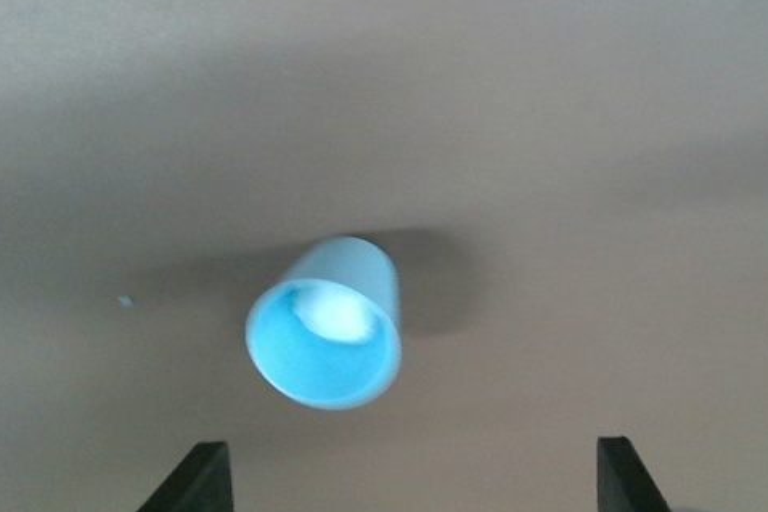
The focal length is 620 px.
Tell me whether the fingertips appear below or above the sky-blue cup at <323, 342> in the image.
below
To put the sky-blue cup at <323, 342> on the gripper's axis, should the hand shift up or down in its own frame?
down
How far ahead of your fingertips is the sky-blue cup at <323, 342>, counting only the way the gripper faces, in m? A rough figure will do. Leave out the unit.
0.19
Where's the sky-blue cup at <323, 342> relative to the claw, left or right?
left
